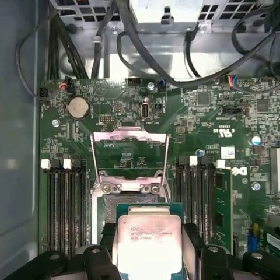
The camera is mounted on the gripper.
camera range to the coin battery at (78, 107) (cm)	22.3
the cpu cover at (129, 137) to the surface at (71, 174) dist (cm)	6.6
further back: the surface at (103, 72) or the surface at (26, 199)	surface at (103, 72)
